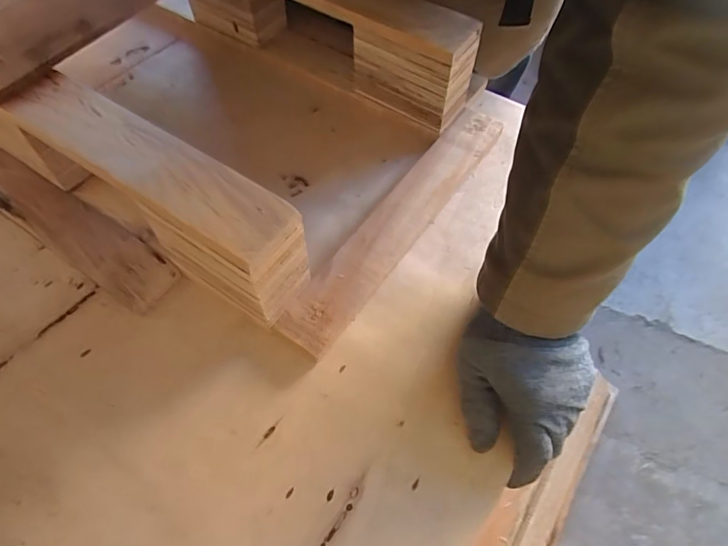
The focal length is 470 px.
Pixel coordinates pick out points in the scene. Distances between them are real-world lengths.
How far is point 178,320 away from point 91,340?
0.247ft

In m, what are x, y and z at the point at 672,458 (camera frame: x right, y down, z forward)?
(0.621, 0.372, 0.949)

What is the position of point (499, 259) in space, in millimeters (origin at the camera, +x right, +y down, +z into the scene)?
(107, -10, 372)

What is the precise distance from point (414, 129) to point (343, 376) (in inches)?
11.62

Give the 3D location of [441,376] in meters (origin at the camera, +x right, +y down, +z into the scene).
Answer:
(0.066, 0.089, 0.403)

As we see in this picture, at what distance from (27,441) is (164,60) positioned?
0.48m

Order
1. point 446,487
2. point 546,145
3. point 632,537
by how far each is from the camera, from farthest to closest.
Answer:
point 632,537 → point 446,487 → point 546,145

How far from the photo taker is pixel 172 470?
35.8cm

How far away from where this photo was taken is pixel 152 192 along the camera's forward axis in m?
0.35

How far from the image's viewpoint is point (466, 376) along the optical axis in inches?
14.63

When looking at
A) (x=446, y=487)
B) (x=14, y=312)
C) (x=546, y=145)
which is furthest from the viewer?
(x=14, y=312)

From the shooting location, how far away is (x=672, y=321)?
1.09 m

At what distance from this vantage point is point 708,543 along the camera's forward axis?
2.857 ft

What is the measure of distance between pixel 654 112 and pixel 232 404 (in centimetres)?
35.9

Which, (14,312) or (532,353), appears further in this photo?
(14,312)

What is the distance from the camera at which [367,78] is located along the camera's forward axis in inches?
20.76

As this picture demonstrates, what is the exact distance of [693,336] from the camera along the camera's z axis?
1.08 m

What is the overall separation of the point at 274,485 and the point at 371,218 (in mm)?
253

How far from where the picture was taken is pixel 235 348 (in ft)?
1.36

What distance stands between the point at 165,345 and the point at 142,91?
13.97 inches

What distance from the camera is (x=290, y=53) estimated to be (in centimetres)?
61.7

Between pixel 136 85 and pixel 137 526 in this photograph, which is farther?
pixel 136 85
